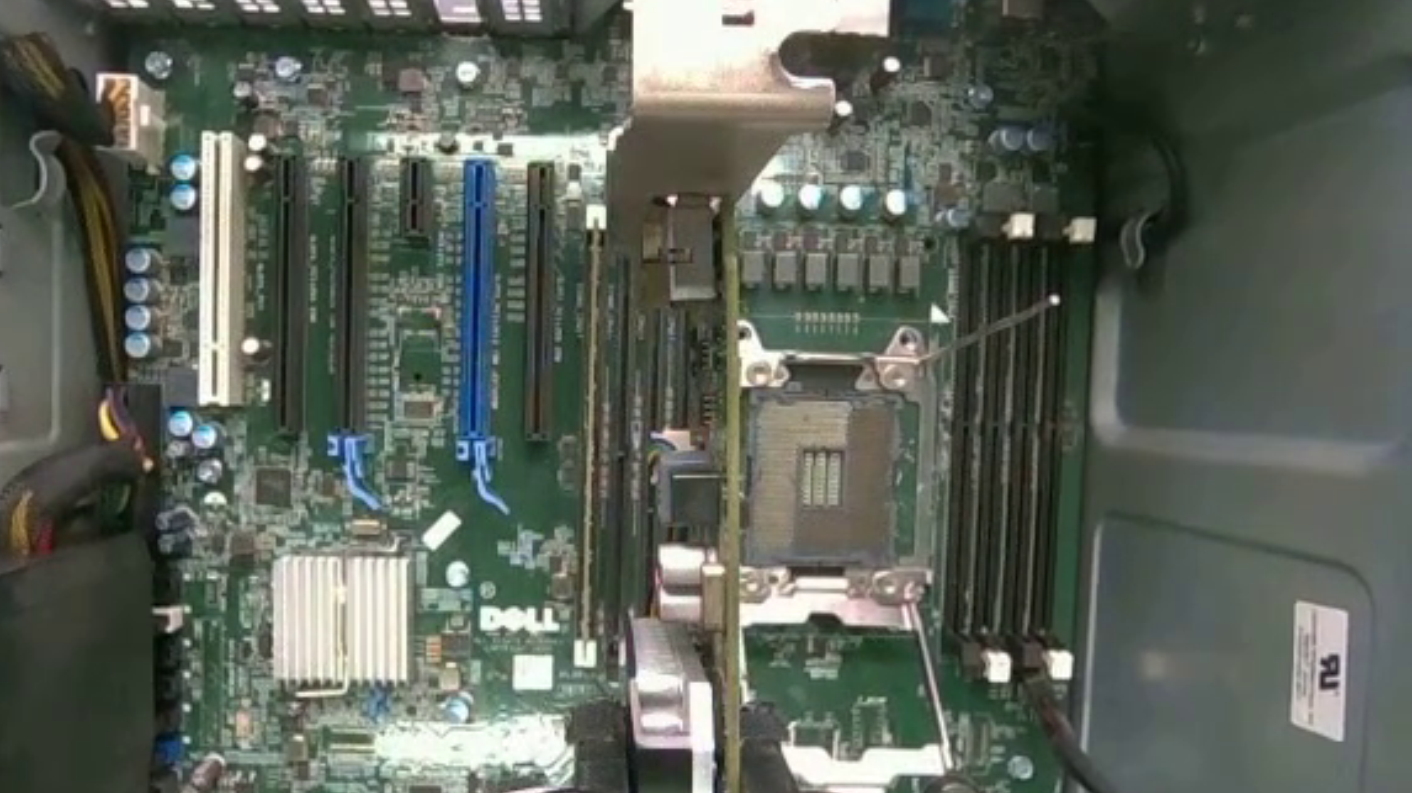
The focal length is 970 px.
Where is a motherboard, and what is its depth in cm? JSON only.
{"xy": [434, 461], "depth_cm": 32.2}
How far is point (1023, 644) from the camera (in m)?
0.319
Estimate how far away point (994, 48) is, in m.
0.323
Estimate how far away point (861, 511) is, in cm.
32.6
